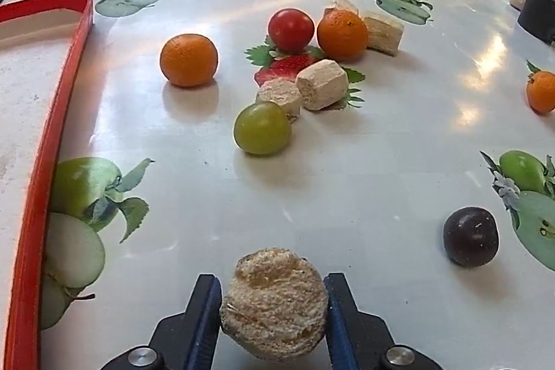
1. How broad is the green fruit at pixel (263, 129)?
2.8 centimetres
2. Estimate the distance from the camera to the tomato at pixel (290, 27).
24.0 centimetres
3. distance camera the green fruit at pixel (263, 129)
17.8 centimetres
